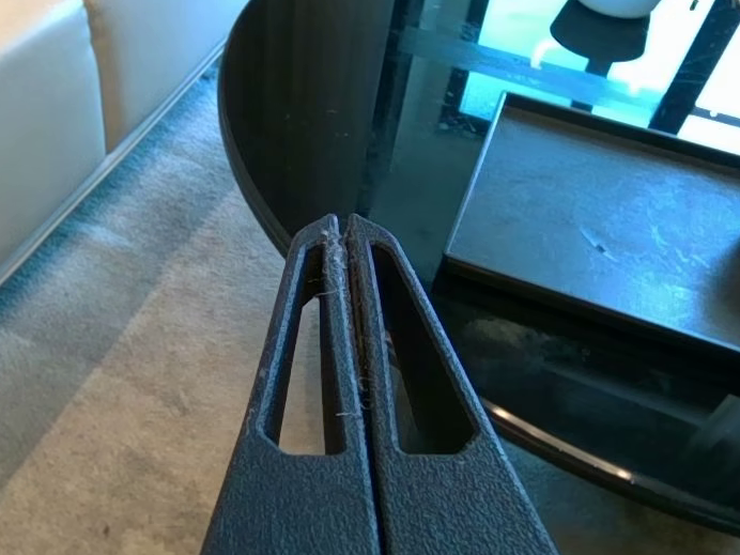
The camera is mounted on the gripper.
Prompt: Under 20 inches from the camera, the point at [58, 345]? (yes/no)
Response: No.

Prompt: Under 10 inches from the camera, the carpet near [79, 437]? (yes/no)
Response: No.

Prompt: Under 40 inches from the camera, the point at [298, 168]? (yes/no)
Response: Yes.

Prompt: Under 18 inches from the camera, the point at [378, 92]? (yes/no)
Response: No.

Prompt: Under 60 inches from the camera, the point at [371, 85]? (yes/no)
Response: Yes.

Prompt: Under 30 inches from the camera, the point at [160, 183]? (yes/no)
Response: No.

